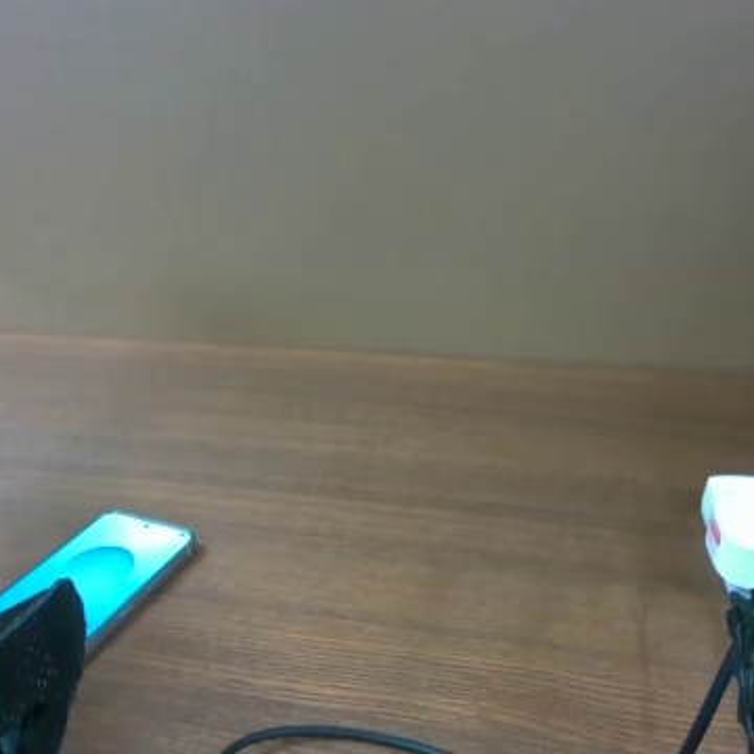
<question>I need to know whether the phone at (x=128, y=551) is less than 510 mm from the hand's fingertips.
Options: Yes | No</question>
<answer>Yes</answer>
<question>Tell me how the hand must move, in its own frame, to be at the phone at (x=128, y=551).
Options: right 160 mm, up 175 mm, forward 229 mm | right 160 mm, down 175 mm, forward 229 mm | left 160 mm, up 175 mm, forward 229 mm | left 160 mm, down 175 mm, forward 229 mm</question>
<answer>left 160 mm, down 175 mm, forward 229 mm</answer>
